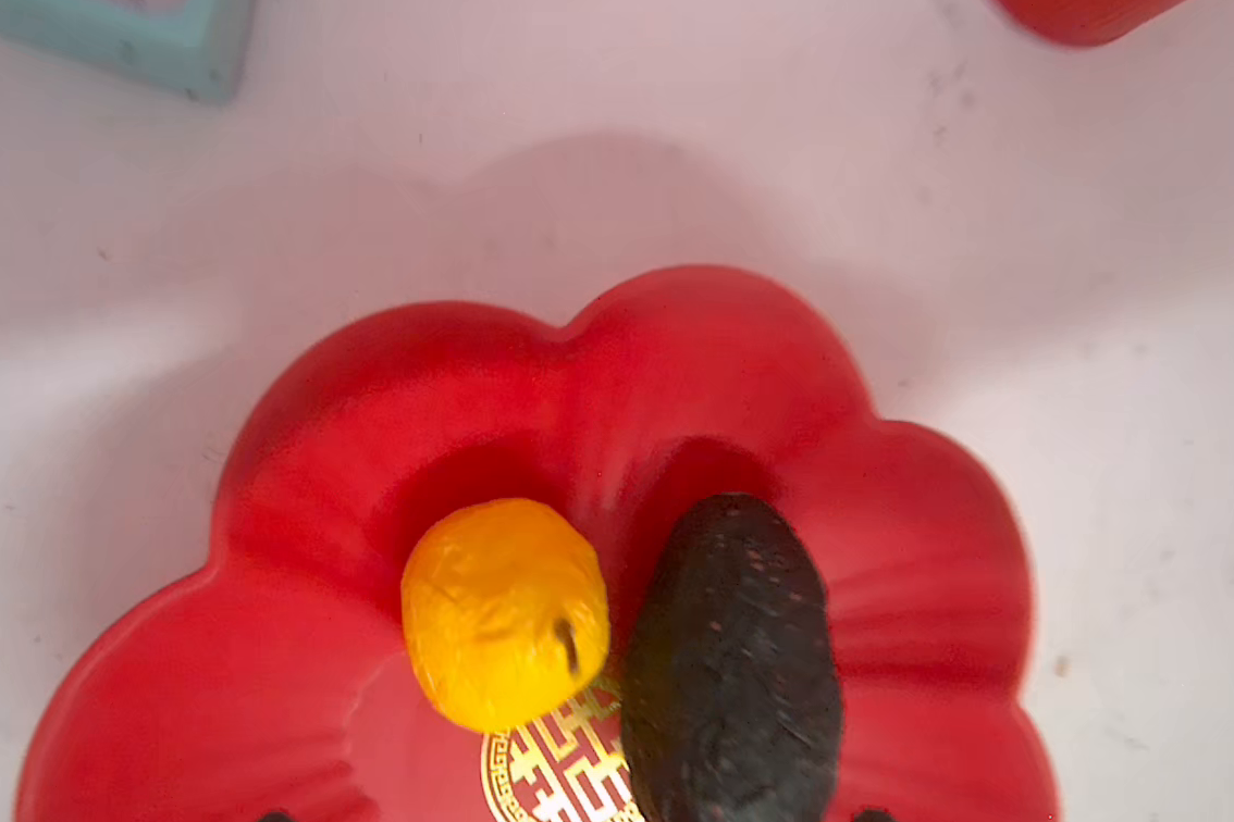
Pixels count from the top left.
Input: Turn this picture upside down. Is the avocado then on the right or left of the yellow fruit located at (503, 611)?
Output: Left.
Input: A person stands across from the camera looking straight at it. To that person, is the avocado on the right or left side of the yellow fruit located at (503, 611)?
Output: Left.
